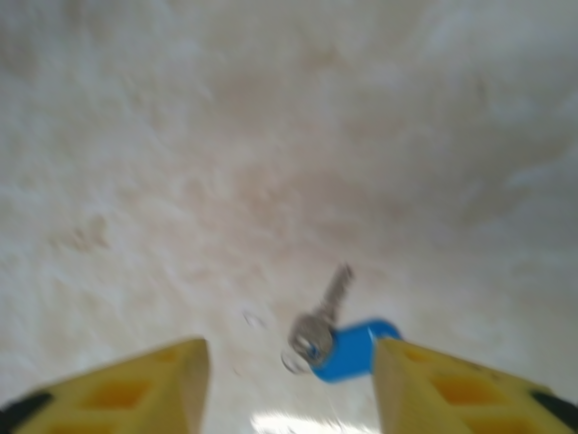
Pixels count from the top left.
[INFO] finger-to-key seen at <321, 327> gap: 3.7 in
